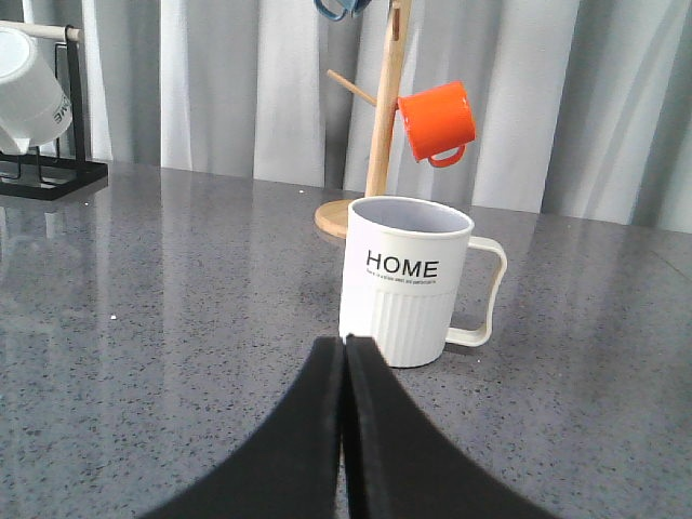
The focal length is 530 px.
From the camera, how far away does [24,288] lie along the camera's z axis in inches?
16.01

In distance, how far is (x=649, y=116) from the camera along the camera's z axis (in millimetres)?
688

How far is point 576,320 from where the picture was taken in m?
0.446

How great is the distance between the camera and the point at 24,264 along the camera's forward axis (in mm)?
444

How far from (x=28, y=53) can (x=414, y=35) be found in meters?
0.434

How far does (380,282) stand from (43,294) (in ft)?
0.840

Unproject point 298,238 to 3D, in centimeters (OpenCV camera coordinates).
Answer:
(-4.6, -0.9, 56.1)

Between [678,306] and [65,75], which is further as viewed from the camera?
[65,75]

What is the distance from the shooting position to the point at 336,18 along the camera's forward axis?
57.3 cm

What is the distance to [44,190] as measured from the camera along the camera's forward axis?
59.0 cm

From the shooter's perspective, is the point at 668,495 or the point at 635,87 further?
the point at 635,87

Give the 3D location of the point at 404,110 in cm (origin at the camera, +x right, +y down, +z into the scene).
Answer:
(6.4, -14.0, 54.7)

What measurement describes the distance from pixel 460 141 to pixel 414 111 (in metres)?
0.059

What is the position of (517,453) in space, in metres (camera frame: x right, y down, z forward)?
(0.094, 0.111, 0.288)

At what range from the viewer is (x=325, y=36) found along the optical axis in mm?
703

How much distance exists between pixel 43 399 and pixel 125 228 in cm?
27.2

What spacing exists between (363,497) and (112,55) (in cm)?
79.5

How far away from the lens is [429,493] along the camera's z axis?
6.1 centimetres

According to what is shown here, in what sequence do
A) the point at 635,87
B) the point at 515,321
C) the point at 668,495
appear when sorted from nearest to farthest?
the point at 668,495 → the point at 515,321 → the point at 635,87

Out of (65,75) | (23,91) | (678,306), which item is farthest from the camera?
(65,75)

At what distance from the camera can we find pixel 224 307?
40.6cm

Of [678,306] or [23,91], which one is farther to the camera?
[23,91]

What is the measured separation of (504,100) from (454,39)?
101 millimetres
